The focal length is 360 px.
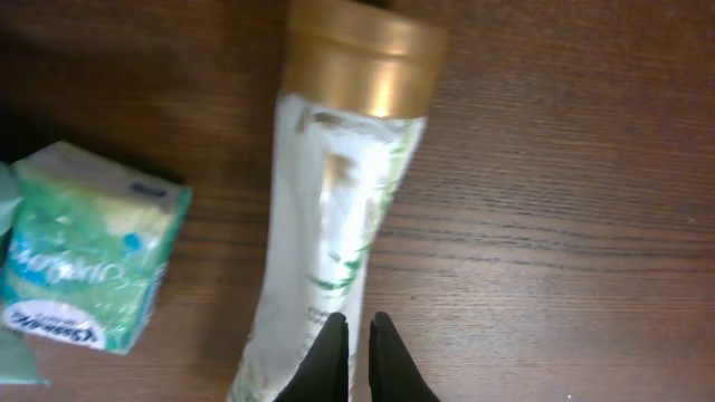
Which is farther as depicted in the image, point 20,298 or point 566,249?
point 566,249

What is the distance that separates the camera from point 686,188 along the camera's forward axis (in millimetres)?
179

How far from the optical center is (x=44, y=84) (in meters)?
0.13

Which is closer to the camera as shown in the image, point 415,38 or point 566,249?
point 415,38

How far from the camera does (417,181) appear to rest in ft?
0.54

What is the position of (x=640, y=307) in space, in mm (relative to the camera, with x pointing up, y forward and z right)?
(-63, 210, 168)

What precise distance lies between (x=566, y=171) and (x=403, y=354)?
141 mm

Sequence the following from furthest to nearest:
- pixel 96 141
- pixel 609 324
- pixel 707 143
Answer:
pixel 609 324 → pixel 707 143 → pixel 96 141

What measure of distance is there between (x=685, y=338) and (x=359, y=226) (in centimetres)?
24.2

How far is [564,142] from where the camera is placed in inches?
6.42

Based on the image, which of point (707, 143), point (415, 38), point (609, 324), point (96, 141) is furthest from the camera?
point (609, 324)

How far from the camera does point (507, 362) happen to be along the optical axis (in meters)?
0.22

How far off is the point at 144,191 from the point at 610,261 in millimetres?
228

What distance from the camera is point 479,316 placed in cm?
20.0

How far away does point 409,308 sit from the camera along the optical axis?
19.3cm

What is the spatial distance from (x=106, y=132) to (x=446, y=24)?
0.457ft

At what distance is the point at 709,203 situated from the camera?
185 mm

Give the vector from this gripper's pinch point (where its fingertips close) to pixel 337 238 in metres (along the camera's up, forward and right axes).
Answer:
(0.022, 0.028, -0.005)

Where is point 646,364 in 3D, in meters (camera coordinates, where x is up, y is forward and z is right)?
(-0.106, 0.232, 0.189)

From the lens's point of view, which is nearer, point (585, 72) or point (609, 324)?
point (585, 72)

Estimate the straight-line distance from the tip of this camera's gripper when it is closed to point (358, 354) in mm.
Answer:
120

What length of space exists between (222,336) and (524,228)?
16.4cm

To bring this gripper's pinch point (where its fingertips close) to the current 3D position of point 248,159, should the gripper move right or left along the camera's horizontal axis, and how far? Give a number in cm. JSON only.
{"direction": "left", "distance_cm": 4.4}

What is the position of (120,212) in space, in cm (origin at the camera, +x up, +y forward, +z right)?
(-0.4, 12.7, -8.2)

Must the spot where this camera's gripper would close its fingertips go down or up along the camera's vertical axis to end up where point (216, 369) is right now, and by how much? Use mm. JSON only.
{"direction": "down", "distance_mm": 58}

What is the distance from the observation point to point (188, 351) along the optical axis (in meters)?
0.19

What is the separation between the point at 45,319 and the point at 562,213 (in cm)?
22.9
